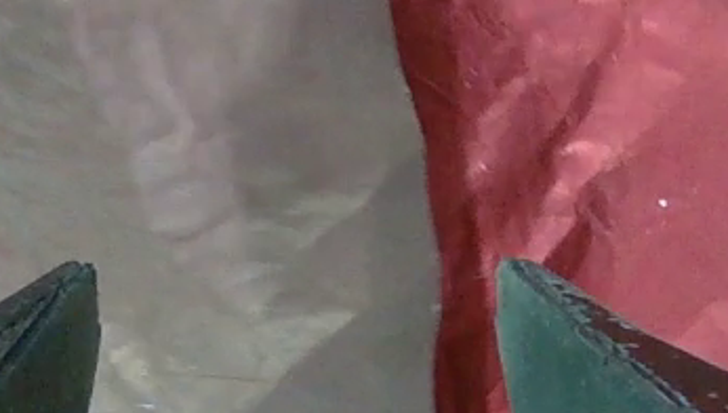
[INFO] true distance the spot at <680, 129> to the spot at <726, 154>: 10 mm
[INFO] nearer of the spot at <726, 154> and the spot at <209, 102>: the spot at <726, 154>
[INFO] the spot at <678, 100> to the spot at <209, 102> dist: 108 mm
[INFO] depth to the spot at <682, 344>: 193 mm
[INFO] the spot at <678, 100> depth (from camera): 179 mm
[INFO] the spot at <449, 41> distance from viewpoint: 193 mm
[INFO] the spot at <51, 57> depth (from camera): 241 mm
[INFO] distance between the spot at <51, 57> and the spot at <682, 344>: 172 mm
